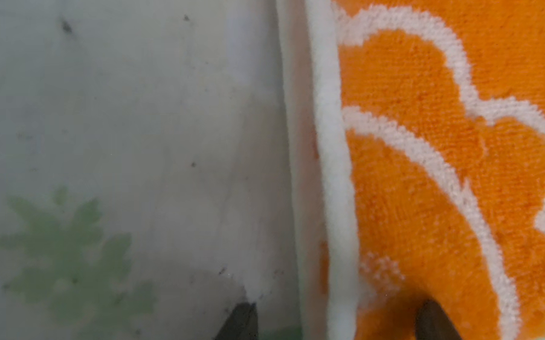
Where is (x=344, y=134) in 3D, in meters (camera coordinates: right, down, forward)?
(0.016, -0.007, 0.087)

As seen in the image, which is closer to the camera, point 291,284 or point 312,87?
point 312,87

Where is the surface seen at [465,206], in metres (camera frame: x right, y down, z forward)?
(0.049, 0.009, 0.099)

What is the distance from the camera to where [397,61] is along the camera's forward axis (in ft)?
0.297

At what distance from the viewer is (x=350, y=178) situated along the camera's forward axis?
0.090 metres

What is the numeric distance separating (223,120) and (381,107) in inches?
1.44

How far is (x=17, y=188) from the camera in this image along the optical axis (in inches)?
3.60

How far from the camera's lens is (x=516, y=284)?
4.12 inches

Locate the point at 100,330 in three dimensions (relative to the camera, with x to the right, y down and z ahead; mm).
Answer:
(-35, 31, 101)

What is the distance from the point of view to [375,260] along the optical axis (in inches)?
3.75

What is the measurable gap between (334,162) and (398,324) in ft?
0.135

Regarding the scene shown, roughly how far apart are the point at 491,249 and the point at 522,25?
0.184 ft

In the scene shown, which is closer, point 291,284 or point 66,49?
point 66,49

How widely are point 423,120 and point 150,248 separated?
6.8cm

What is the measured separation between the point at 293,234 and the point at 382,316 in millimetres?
27

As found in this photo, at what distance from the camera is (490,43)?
9.4 centimetres

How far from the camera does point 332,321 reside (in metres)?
0.093

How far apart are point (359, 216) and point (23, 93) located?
73mm

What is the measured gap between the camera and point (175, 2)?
0.089 meters

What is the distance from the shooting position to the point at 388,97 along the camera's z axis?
0.299 feet
